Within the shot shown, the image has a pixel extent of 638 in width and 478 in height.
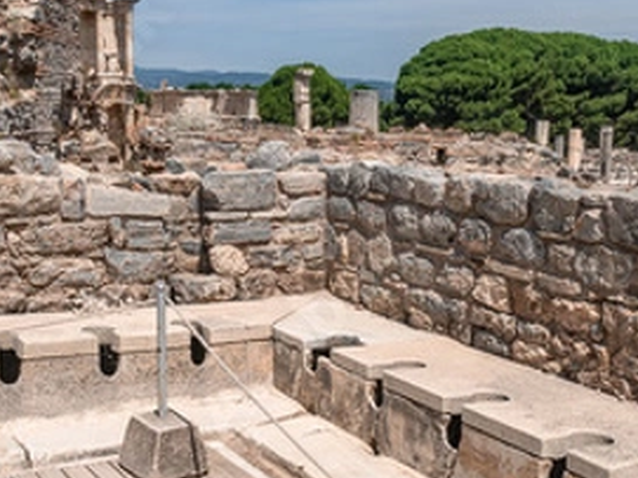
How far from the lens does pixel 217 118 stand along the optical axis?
1108 inches

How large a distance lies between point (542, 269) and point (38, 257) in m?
2.95

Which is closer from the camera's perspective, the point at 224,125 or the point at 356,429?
the point at 356,429

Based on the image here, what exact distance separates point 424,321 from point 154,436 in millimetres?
1973

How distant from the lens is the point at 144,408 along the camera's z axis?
17.5 ft

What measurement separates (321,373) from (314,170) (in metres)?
1.88

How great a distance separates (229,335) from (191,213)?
3.47 feet

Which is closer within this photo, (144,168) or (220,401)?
(220,401)

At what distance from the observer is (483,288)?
17.0 ft

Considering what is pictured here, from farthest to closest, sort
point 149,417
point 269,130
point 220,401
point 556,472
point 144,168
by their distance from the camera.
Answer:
point 269,130
point 144,168
point 220,401
point 149,417
point 556,472

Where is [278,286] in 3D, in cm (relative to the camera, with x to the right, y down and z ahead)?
(-26, 32, 657)

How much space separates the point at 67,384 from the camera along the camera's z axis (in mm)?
5218

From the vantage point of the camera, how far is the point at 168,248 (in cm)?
627

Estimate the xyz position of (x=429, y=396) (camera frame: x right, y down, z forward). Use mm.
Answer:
(488, 696, 4286)

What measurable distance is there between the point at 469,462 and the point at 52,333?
2.44 m

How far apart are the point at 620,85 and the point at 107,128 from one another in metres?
45.7

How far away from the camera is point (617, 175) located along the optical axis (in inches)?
1057

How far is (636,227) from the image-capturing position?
13.7 ft

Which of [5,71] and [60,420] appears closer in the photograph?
[60,420]

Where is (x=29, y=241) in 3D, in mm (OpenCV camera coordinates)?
(-1664, 18, 5851)

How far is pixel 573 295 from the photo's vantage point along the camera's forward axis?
15.0ft

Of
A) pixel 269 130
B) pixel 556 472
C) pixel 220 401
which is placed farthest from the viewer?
pixel 269 130

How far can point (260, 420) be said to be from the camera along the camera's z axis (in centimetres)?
513
